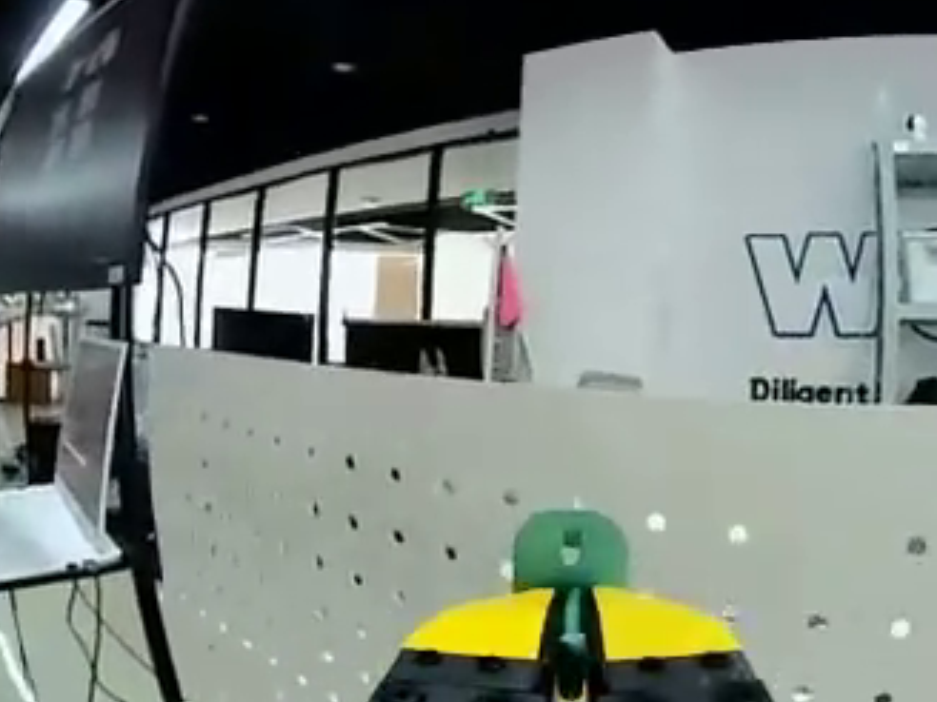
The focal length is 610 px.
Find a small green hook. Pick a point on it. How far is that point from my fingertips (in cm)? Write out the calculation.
Where the fingertips would meet: pixel (611, 554), depth: about 12.8 cm
Small green hook: pixel (569, 552), depth: about 12.0 cm
Forward = object depth - fingertip depth = 12.0 - 12.8 = -0.8 cm
Right of the fingertips: about -0.9 cm
Down from the fingertips: about -0.4 cm
Total distance = sqrt(forward^2 + right^2 + down^2) = sqrt((-0.8)^2 + (-0.9)^2 + (-0.4)^2) = 1.3 cm
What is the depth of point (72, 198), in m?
0.483
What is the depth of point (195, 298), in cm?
470.2
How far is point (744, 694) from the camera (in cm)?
7.0
